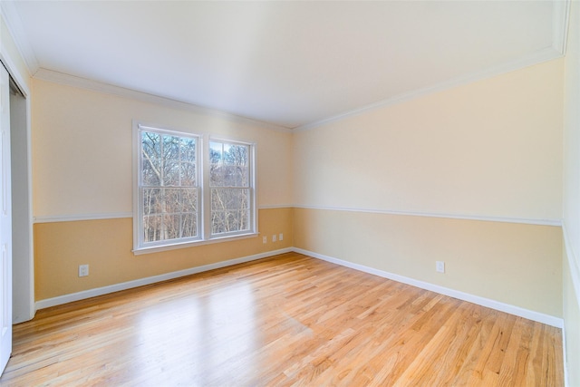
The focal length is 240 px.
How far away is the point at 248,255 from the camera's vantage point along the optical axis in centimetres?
409

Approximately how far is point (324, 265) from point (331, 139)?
210 cm

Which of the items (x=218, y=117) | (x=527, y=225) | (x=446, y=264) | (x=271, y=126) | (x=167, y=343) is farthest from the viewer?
(x=271, y=126)

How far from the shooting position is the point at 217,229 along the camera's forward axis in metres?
3.76

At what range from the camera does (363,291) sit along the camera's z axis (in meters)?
2.83

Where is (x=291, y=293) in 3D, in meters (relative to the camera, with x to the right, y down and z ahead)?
(0.02, 1.17, 2.78)

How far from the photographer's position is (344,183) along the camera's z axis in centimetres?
380

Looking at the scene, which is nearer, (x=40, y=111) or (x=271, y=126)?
(x=40, y=111)

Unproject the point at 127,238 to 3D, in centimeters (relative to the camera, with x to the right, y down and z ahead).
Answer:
(-202, 56, 293)

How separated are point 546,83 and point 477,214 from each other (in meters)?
1.31

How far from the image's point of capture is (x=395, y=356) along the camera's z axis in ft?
5.66

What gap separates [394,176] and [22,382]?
3819 mm

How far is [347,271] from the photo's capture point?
3539 mm

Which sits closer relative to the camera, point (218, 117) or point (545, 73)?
point (545, 73)

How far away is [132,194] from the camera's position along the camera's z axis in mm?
2965

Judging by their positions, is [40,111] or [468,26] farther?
[40,111]

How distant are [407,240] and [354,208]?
88cm

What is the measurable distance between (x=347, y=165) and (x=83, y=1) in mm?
3269

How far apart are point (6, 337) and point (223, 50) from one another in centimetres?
272

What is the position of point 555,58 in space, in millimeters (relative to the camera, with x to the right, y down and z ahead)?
(2328, -1186, 2072)

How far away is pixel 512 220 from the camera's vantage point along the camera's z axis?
7.57 feet

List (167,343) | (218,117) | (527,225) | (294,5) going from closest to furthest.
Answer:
1. (294,5)
2. (167,343)
3. (527,225)
4. (218,117)

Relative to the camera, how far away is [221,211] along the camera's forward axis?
3.85m
